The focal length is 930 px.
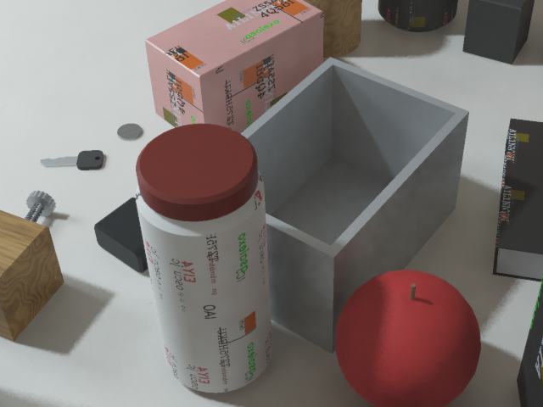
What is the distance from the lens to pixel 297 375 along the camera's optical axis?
21.05 inches

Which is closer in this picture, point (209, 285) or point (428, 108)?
point (209, 285)

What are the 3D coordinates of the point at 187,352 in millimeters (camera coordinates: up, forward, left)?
(-80, 500, 45)

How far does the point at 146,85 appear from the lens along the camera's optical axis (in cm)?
74.0

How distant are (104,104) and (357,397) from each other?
0.33 meters

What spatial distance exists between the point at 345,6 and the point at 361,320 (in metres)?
0.33

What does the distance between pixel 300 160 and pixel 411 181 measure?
0.11 meters

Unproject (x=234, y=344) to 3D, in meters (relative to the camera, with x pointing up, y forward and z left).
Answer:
(-0.075, 0.495, 0.020)

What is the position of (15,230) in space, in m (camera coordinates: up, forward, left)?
(-0.016, 0.554, 0.152)

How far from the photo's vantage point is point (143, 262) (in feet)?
1.93

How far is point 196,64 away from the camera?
642 millimetres

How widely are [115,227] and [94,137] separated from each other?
4.83 inches

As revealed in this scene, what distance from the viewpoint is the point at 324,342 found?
0.54 m

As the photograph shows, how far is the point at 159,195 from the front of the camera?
42.7 centimetres

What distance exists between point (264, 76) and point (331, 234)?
0.455 ft

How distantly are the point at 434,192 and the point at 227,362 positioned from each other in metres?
0.17

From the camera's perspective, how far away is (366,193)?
63.7cm

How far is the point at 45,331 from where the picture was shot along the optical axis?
22.19 inches

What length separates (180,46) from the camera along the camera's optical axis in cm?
65.9
